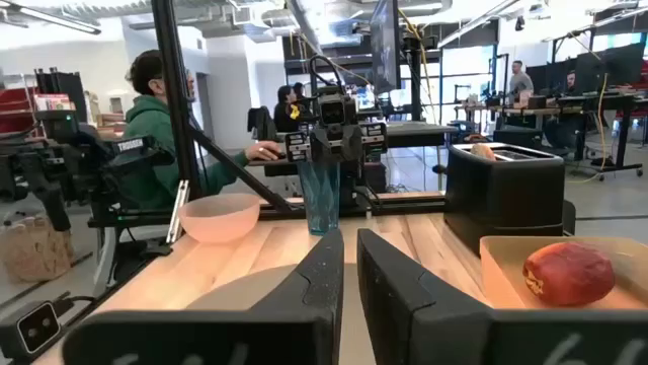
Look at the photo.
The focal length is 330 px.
What forward advance puts the fingertips level with the box located at (507, 249)?
a. 0.425 m
b. 0.287 m
b.

The gripper should point straight at the box located at (507, 249). How far must it move in each in-plane direction?
a. right by 0.241 m / down by 0.182 m
b. left by 0.241 m / up by 0.182 m
c. left by 0.241 m / down by 0.182 m
d. right by 0.241 m / up by 0.182 m
a.

